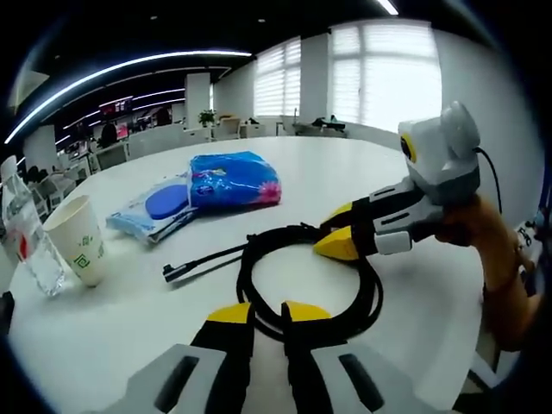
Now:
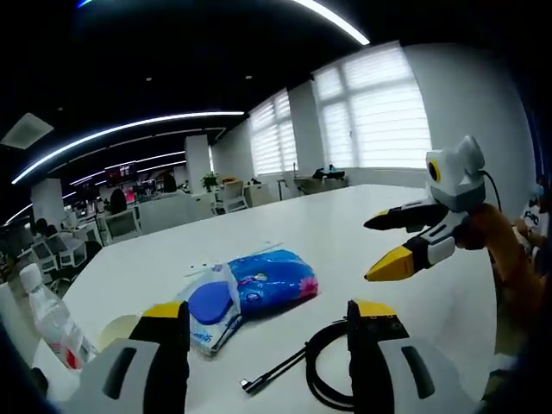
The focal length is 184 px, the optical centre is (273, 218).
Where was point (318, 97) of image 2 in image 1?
[332, 51]
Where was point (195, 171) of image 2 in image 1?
[193, 107]
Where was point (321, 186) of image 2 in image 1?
[318, 133]
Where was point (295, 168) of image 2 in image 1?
[296, 114]
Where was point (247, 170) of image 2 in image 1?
[246, 110]
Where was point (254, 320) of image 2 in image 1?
[204, 217]
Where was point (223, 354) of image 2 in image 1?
[164, 248]
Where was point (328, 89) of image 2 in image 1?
[344, 45]
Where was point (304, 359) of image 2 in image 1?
[241, 257]
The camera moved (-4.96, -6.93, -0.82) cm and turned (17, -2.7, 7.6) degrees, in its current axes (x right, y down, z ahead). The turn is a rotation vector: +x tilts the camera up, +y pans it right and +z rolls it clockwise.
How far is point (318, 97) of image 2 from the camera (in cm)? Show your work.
In image 1: (332, 51)
Lens distortion: too large to triangulate
Depth by eye ≈ 255.1 cm
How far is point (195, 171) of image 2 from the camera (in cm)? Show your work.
In image 1: (193, 107)
Lens distortion: too large to triangulate
Depth by eye ≈ 556.0 cm
